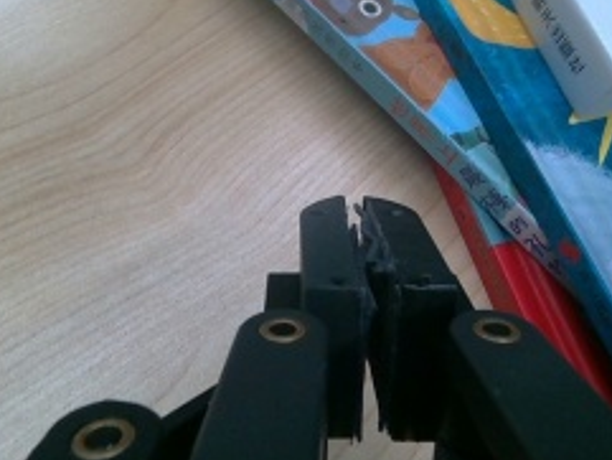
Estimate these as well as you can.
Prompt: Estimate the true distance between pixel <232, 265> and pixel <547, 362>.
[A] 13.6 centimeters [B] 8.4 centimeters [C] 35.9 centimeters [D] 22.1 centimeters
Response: B

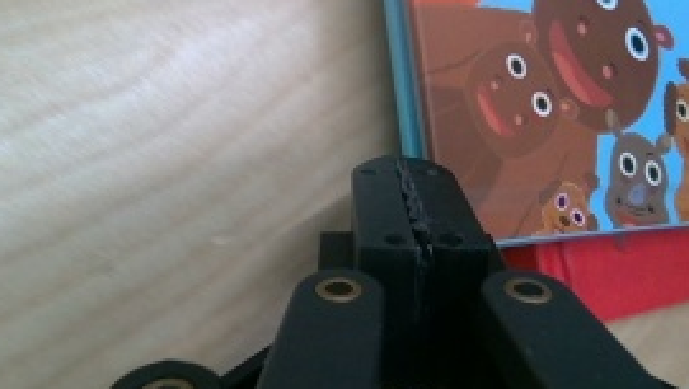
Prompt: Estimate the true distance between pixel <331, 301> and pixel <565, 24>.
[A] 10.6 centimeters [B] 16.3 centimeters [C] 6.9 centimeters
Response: A

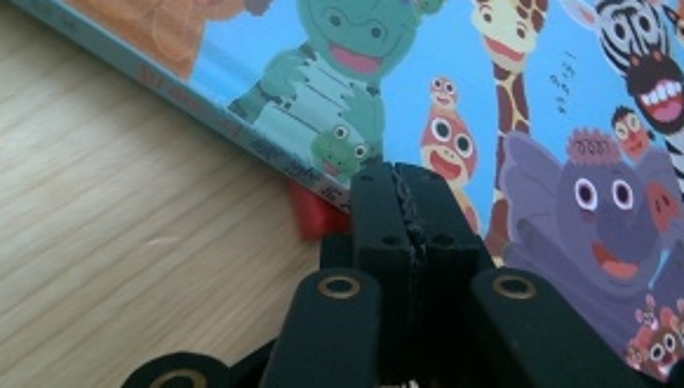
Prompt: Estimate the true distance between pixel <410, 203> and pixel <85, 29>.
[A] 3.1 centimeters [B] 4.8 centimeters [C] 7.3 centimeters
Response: C

